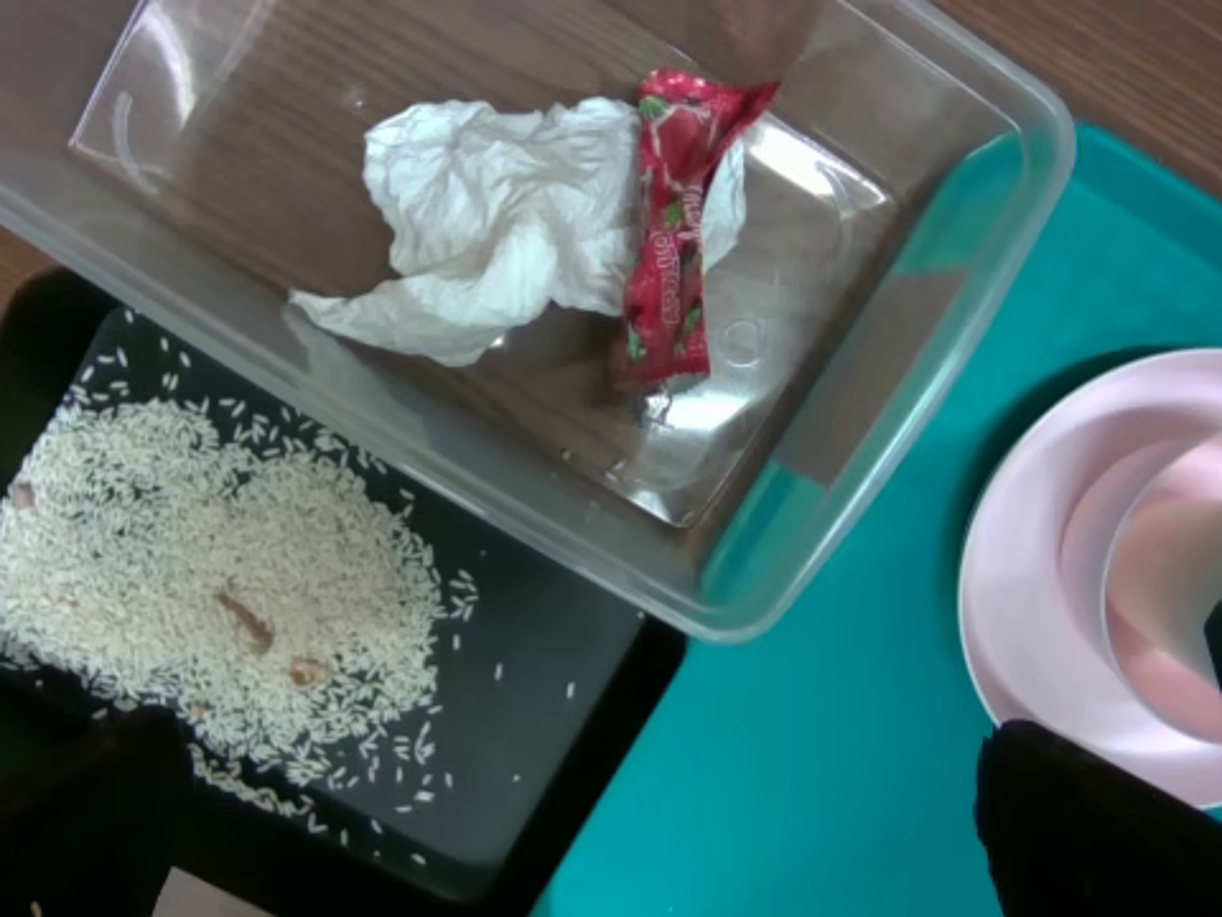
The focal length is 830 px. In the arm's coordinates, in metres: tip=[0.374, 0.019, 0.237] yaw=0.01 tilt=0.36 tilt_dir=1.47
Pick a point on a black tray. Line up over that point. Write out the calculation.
Black tray: pixel (553, 627)
Where the gripper would land: (565, 520)
Gap right in the picture: about -0.004 m
Gap up in the picture: about -0.060 m
Picture right, in the arm's axes = (cos(yaw), sin(yaw)) = (cos(0.01), sin(0.01)) = (1.000, 0.010)
Picture up, in the arm's axes = (-sin(yaw), cos(yaw)) = (-0.010, 1.000)
Move = gap right * picture right + gap up * picture up = -0.004 * (1.000, 0.010) + (-0.060) * (-0.010, 1.000) = (-0.003, -0.060) m
Target = tip + move = (0.374, 0.019) + (-0.003, -0.060) = (0.371, -0.041) m
Distance to move = sqrt((-0.003)^2 + (-0.060)^2) = 0.060 m
Lined up to begin with (within 0.02 m)? 0.060 >= 0.02, so no
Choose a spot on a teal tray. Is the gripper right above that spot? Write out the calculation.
Teal tray: pixel (785, 803)
Where the gripper would land: (565, 520)
Gap right in the picture: about 0.096 m
Gap up in the picture: about -0.138 m
Picture right, in the arm's axes = (cos(yaw), sin(yaw)) = (cos(0.01), sin(0.01)) = (1.000, 0.010)
Picture up, in the arm's axes = (-sin(yaw), cos(yaw)) = (-0.010, 1.000)
Move = gap right * picture right + gap up * picture up = 0.096 * (1.000, 0.010) + (-0.138) * (-0.010, 1.000) = (0.097, -0.137) m
Target = tip + move = (0.374, 0.019) + (0.097, -0.137) = (0.471, -0.118) m
Distance to move = sqrt(0.097^2 + (-0.137)^2) = 0.168 m
Lined up (within 0.02 m)? 0.168 >= 0.02, so no
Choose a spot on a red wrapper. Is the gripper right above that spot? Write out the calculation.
Red wrapper: pixel (696, 110)
Where the gripper would land: (565, 520)
Gap right in the picture: about 0.047 m
Gap up in the picture: about 0.140 m
Picture right, in the arm's axes = (cos(yaw), sin(yaw)) = (cos(0.01), sin(0.01)) = (1.000, 0.010)
Picture up, in the arm's axes = (-sin(yaw), cos(yaw)) = (-0.010, 1.000)
Move = gap right * picture right + gap up * picture up = 0.047 * (1.000, 0.010) + 0.140 * (-0.010, 1.000) = (0.046, 0.140) m
Target = tip + move = (0.374, 0.019) + (0.046, 0.140) = (0.420, 0.159) m
Distance to move = sqrt(0.046^2 + 0.140^2) = 0.147 m
Lined up (within 0.02 m)? 0.147 >= 0.02, so no
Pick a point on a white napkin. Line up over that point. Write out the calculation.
White napkin: pixel (502, 189)
Where the gripper would land: (565, 520)
Gap right in the picture: about -0.021 m
Gap up in the picture: about 0.106 m
Picture right, in the arm's axes = (cos(yaw), sin(yaw)) = (cos(0.01), sin(0.01)) = (1.000, 0.010)
Picture up, in the arm's axes = (-sin(yaw), cos(yaw)) = (-0.010, 1.000)
Move = gap right * picture right + gap up * picture up = -0.021 * (1.000, 0.010) + 0.106 * (-0.010, 1.000) = (-0.022, 0.106) m
Target = tip + move = (0.374, 0.019) + (-0.022, 0.106) = (0.352, 0.125) m
Distance to move = sqrt((-0.022)^2 + 0.106^2) = 0.108 m
Lined up to begin with (within 0.02 m)? 0.108 >= 0.02, so no
